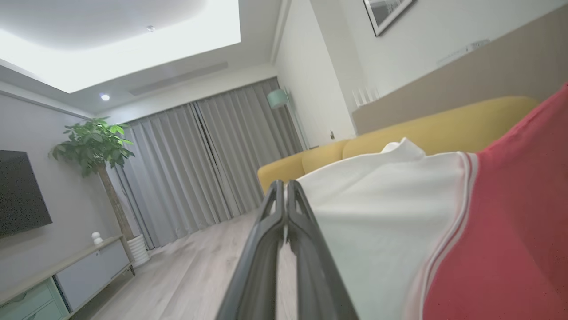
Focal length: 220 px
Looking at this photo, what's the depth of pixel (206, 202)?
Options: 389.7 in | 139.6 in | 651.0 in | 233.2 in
139.6 in
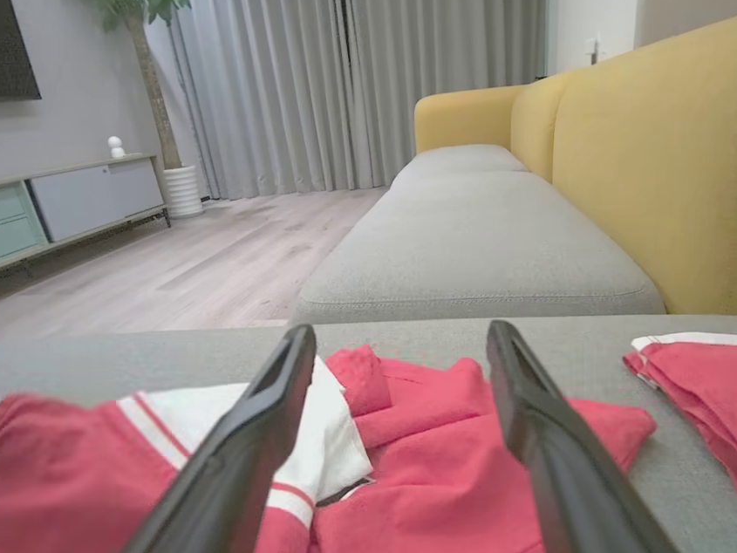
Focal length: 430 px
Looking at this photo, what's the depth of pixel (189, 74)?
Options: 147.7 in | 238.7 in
147.7 in
